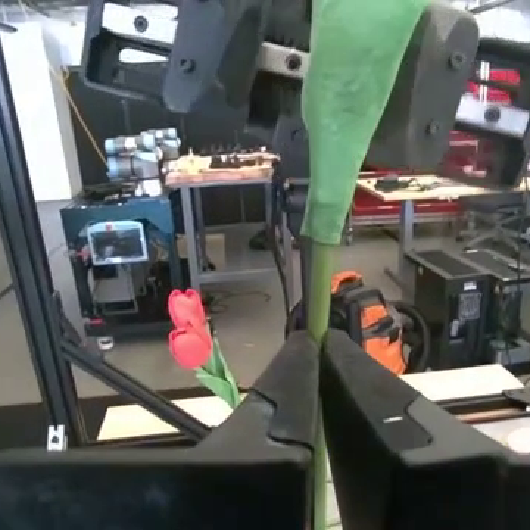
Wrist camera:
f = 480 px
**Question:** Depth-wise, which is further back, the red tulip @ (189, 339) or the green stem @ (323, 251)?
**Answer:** the red tulip

